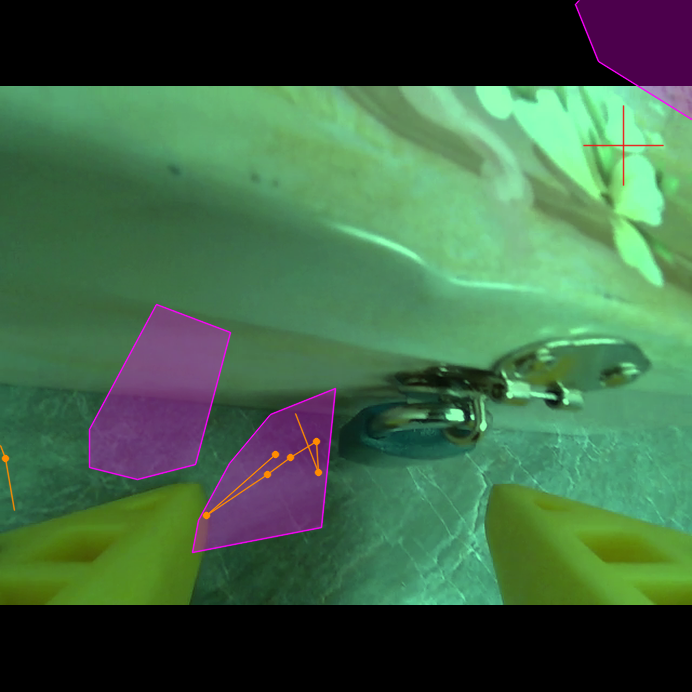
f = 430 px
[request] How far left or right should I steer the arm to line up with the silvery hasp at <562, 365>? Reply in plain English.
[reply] For the fingers to line up with the silvery hasp at <562, 365>, the hand should shift 2.6cm to the right.
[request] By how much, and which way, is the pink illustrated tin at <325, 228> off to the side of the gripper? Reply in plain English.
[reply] The lateral offset of the pink illustrated tin at <325, 228> from the gripper fingertips is 0.2cm to the left.
